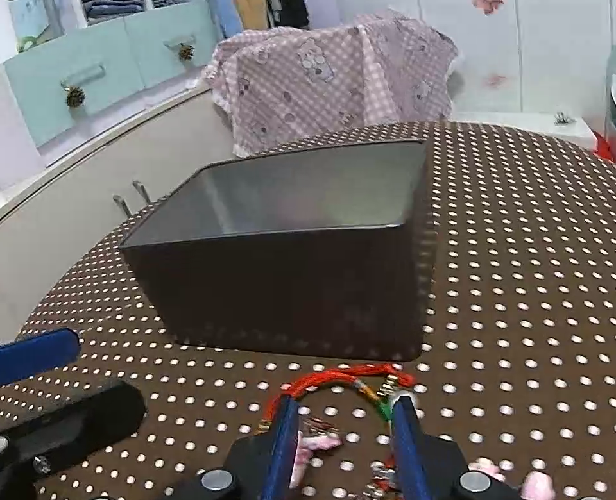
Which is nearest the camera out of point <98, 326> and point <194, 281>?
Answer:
Point <194, 281>.
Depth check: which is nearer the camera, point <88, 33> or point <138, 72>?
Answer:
Point <88, 33>.
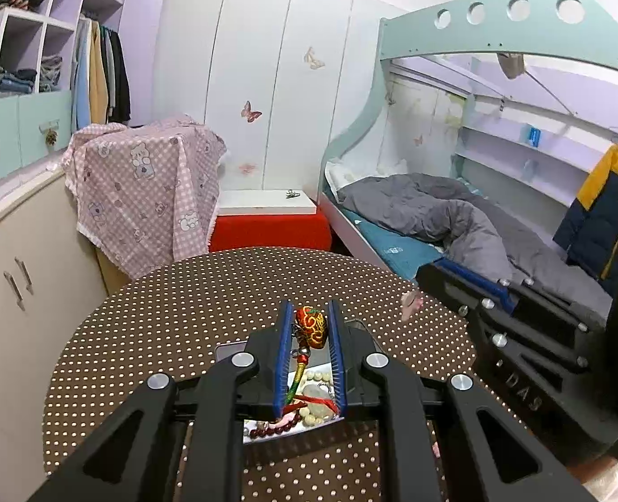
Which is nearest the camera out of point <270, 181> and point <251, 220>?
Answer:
Point <251, 220>.
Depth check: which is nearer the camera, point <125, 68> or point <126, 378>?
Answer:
Point <126, 378>.
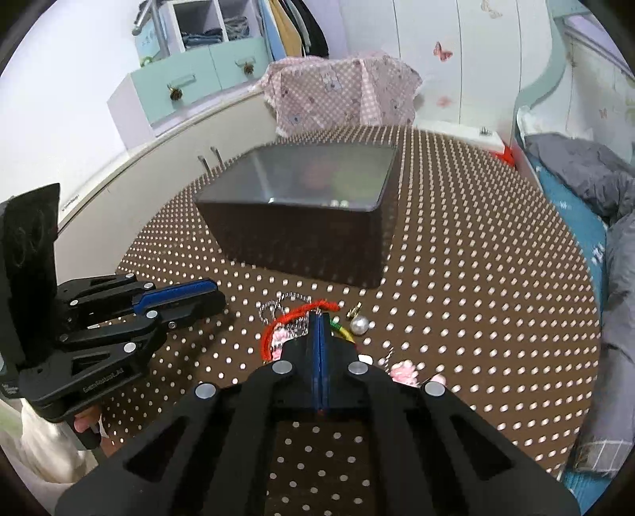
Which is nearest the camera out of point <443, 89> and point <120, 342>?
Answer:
Point <120, 342>.
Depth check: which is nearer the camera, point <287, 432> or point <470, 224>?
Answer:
Point <287, 432>.
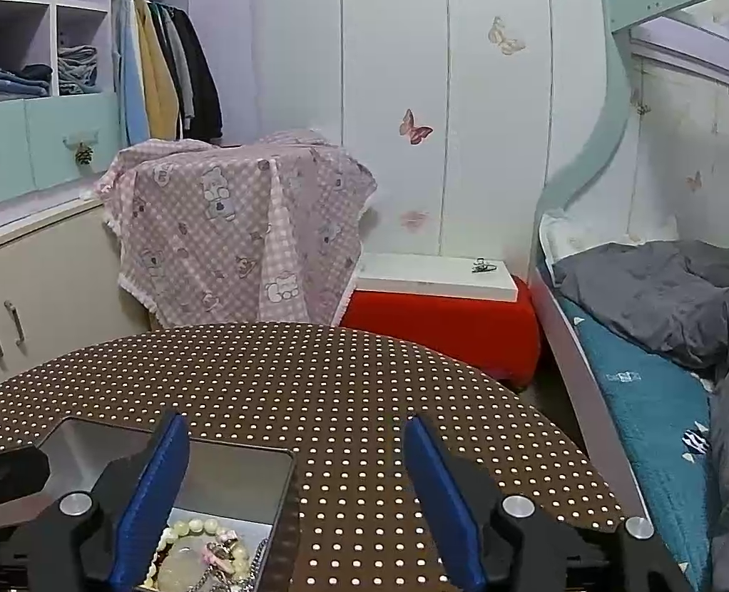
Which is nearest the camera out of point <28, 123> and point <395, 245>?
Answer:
Point <28, 123>.
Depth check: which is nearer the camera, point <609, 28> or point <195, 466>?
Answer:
Point <195, 466>.
